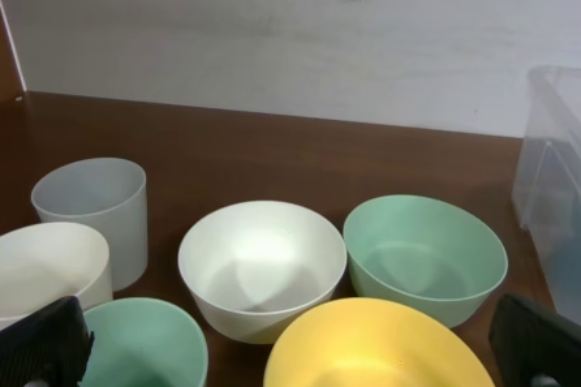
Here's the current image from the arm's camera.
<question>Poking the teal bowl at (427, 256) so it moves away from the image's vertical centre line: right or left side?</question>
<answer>left</answer>
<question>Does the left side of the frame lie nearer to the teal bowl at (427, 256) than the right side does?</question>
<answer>no</answer>
